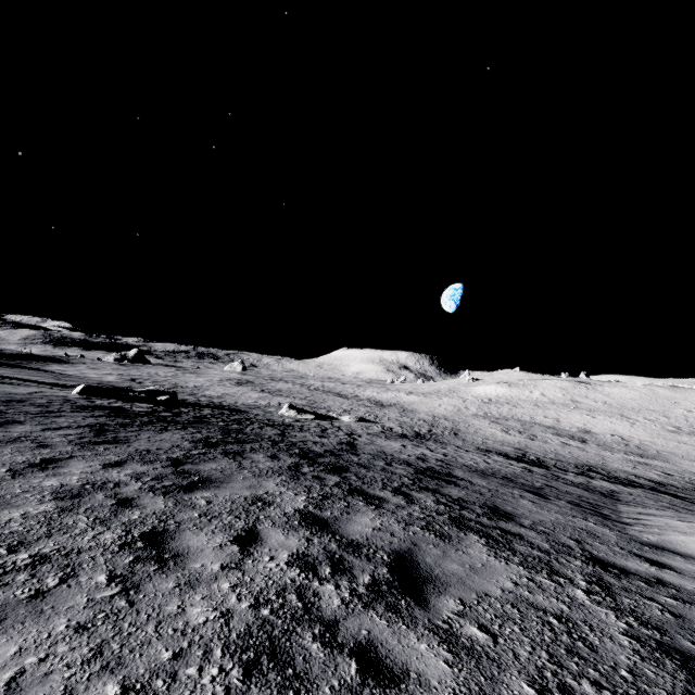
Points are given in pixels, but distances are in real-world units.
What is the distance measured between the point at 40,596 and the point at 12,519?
6.07 feet

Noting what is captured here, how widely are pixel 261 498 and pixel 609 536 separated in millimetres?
6194

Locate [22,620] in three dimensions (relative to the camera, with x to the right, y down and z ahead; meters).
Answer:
(-2.27, 1.91, 2.43)

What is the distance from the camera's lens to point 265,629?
8.72 ft

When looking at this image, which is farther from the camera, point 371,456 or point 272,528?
point 371,456

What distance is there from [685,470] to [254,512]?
1484 inches

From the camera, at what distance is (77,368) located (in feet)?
236

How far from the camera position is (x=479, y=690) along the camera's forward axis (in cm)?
229

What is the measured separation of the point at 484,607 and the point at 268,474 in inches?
215

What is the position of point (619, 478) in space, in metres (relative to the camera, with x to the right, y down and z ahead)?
(17.04, 8.20, 21.77)

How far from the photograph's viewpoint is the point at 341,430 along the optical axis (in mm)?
25188

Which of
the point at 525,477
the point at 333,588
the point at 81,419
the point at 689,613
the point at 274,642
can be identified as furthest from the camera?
the point at 525,477

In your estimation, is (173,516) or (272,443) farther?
(272,443)

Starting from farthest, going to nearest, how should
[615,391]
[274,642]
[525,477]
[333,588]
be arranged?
[615,391] → [525,477] → [333,588] → [274,642]

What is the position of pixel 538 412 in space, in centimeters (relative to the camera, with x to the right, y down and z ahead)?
(3028, 1027, 5522)

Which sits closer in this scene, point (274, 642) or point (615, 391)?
point (274, 642)

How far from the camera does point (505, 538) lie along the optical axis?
210 inches

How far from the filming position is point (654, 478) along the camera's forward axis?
23.7 m

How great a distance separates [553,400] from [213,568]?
70.6m

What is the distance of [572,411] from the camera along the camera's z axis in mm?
55000

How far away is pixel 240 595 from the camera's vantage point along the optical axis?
10.0ft

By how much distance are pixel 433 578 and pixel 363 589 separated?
873 mm

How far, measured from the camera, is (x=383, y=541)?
4621 millimetres
